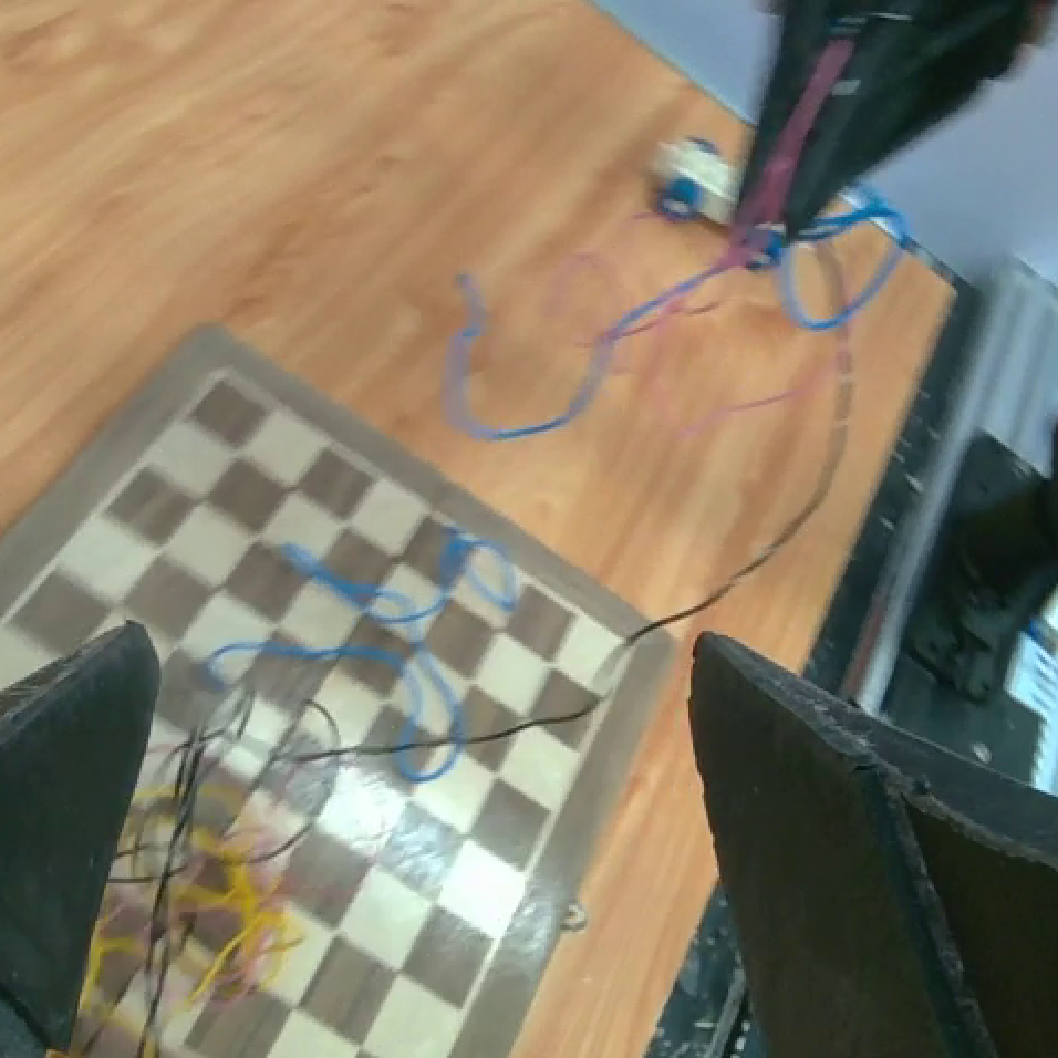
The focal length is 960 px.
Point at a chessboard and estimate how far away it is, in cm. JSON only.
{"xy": [242, 525], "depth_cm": 43.0}
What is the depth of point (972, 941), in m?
0.073
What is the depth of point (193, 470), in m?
0.433
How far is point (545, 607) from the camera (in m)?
0.466
